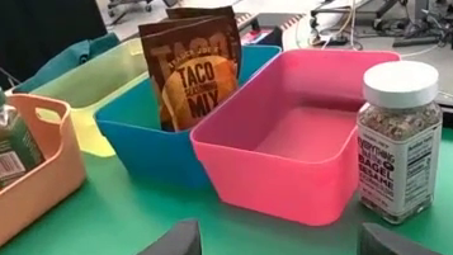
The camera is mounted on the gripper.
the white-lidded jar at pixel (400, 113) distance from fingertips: 17.9 cm.
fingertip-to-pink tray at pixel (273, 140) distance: 31.9 cm.
